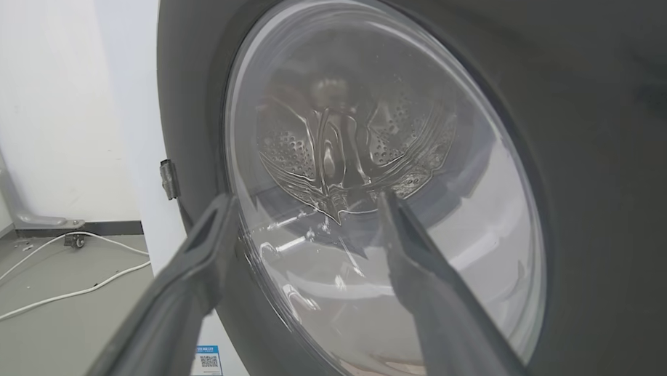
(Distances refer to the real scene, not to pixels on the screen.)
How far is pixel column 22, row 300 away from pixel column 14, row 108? 537 mm
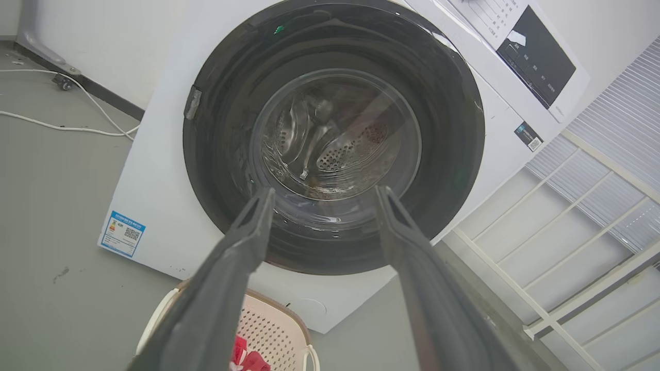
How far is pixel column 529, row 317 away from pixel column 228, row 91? 2291 mm
